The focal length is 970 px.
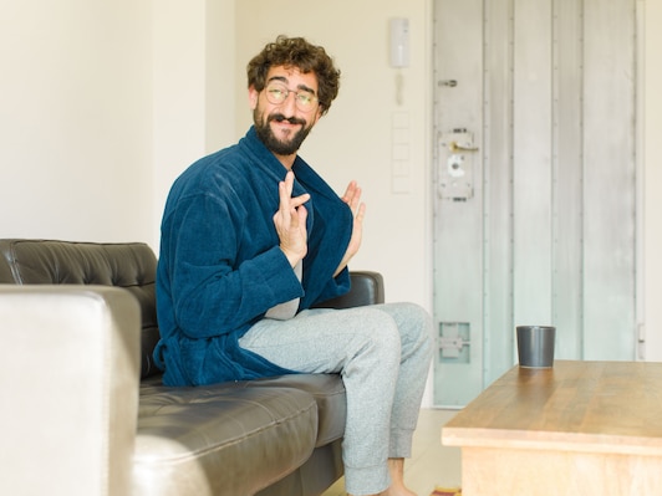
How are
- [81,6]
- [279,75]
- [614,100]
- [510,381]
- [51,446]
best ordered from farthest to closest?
[614,100] → [81,6] → [279,75] → [510,381] → [51,446]

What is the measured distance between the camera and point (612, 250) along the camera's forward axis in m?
4.89

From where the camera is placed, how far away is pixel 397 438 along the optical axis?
260cm

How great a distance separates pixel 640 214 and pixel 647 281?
0.34 m

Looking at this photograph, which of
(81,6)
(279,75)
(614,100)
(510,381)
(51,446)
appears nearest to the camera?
(51,446)

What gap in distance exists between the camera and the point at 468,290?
16.4 ft

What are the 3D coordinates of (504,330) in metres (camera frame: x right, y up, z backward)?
(0.89, -0.42, -4.99)

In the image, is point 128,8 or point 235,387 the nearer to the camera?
point 235,387

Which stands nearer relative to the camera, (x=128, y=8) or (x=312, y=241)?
(x=312, y=241)

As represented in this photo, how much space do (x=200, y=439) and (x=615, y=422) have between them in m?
0.71

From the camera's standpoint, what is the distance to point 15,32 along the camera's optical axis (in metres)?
3.00

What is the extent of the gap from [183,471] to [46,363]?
0.93ft

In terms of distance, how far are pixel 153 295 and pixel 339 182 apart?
2.33m

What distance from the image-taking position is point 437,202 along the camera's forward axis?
16.5 feet

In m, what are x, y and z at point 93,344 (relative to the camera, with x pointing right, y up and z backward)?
(-0.36, -0.15, -1.49)

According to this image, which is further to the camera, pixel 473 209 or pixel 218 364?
pixel 473 209

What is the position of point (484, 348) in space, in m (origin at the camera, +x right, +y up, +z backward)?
(0.79, -0.52, -5.00)

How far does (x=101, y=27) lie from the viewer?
3.58 m

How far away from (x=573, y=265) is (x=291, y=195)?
2.49 metres

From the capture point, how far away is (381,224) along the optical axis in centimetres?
505

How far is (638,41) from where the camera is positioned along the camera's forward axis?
487cm

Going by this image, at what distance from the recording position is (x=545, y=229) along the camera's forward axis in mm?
4943

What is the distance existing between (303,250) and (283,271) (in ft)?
0.29
